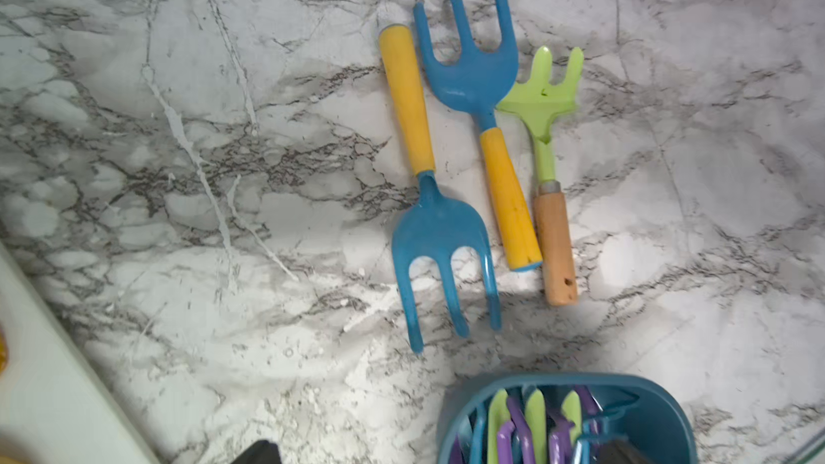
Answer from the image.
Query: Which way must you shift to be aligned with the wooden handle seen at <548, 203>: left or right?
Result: Right
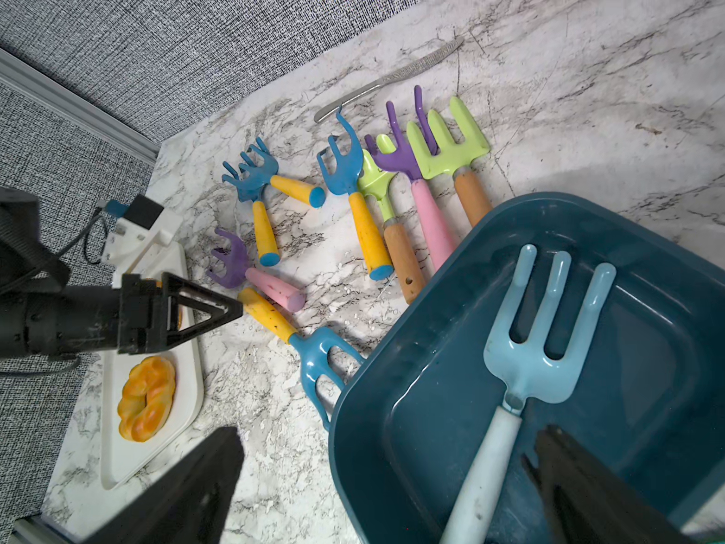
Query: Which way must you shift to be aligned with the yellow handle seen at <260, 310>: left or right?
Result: Left
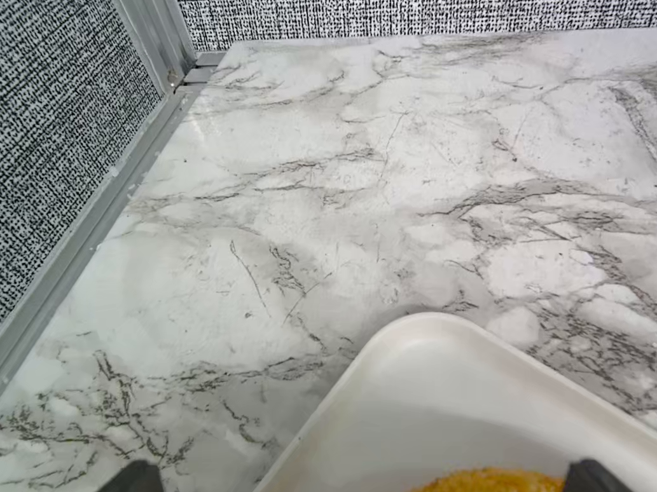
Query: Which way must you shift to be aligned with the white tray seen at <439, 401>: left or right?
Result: Right
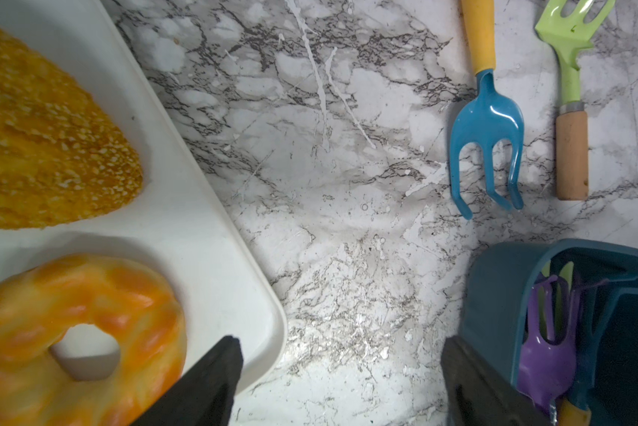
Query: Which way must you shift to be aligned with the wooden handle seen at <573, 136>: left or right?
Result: Right
